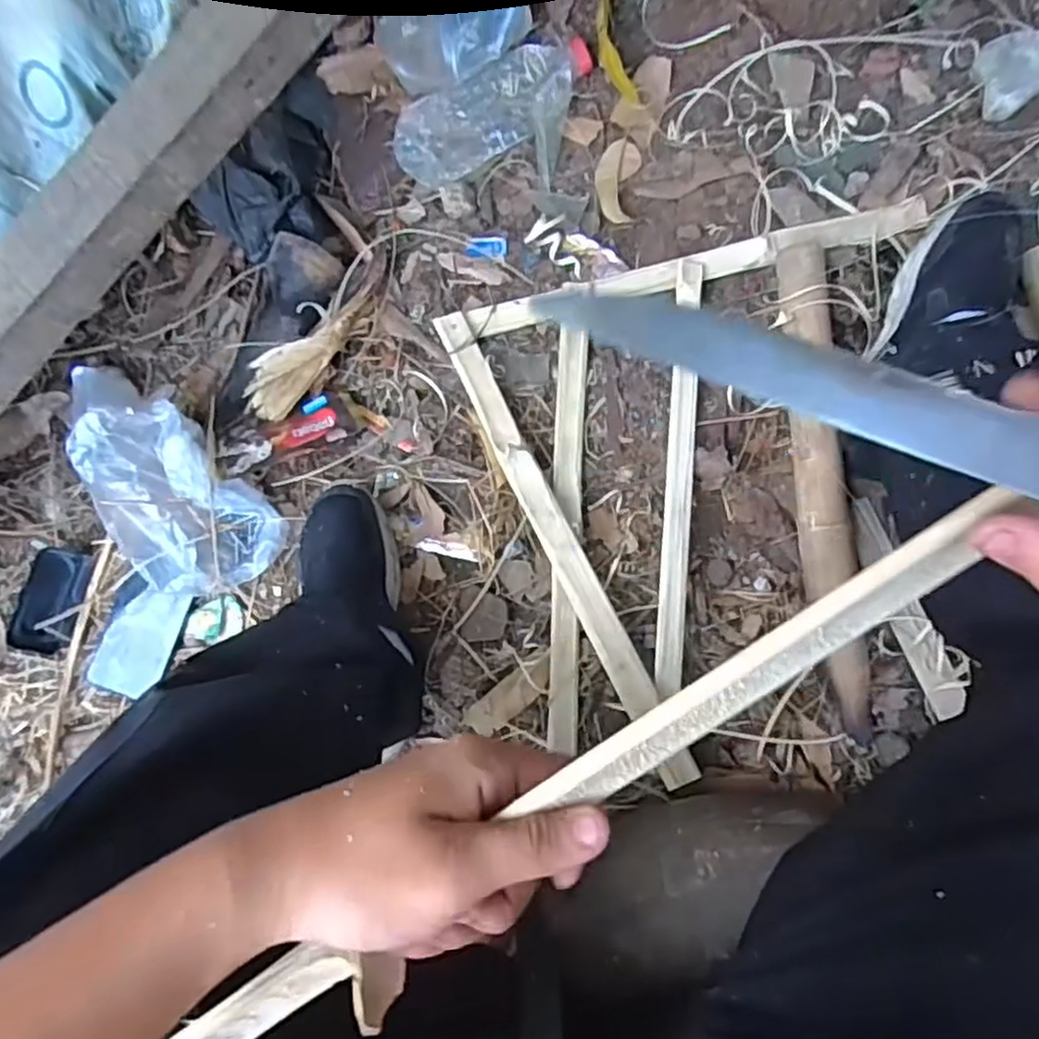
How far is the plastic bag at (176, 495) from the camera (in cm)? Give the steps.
Edges: (70, 374), (259, 576)
Real span ≈ 27.7 cm
Span in the image = √((259 − 70)² + (576 − 374)²) = 277 px
Focal length ≈ 710 px
Distance = focal length × real span ÷ span in the image = 710 × 27.7 ÷ 277 = 71.0 cm
